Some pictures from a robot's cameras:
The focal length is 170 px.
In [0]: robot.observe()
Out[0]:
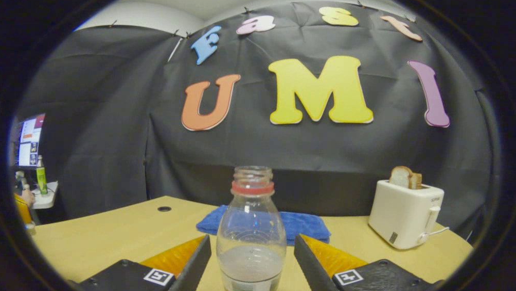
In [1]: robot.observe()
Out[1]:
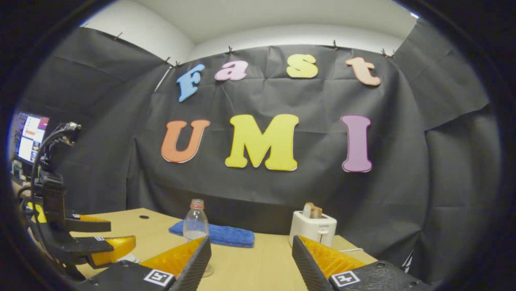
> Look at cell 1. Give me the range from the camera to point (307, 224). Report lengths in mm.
Its depth is about 449 mm.
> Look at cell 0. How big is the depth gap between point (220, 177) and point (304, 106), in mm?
Point (220, 177) is farther by 99 mm.
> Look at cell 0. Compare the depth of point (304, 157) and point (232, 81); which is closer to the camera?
Point (304, 157), I think.
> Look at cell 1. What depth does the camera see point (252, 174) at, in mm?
Close to 773 mm.
